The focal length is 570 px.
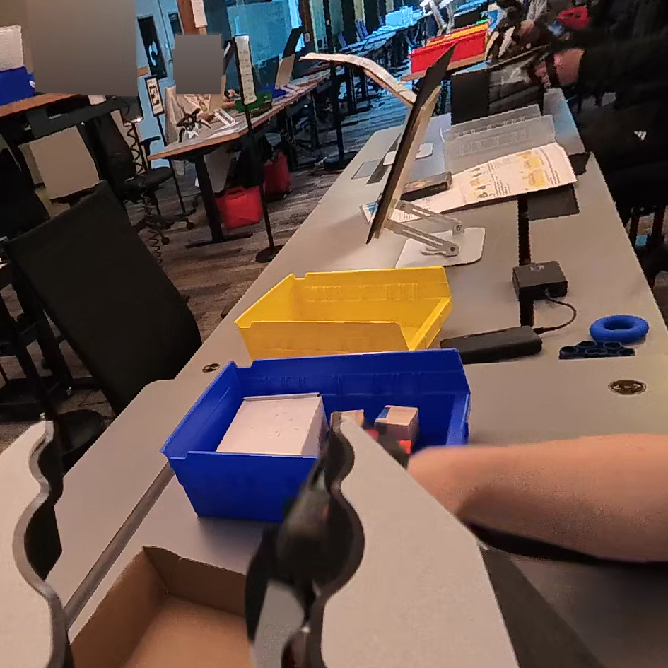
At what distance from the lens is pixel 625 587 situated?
49.3cm

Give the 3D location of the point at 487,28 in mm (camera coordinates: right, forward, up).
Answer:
(731, 3862, 1560)

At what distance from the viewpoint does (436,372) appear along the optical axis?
70.8cm

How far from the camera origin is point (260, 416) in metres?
0.710

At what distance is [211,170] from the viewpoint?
16.554 feet

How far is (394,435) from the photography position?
2.266 feet

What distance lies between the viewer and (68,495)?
69.8 centimetres

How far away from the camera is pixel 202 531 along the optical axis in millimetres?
603

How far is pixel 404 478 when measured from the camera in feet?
0.364

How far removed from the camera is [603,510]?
1.498 ft

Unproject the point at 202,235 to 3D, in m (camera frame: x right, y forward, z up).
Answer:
(-1.191, 5.187, 0.820)

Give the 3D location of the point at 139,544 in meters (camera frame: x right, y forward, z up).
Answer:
(-0.220, 0.589, -0.238)
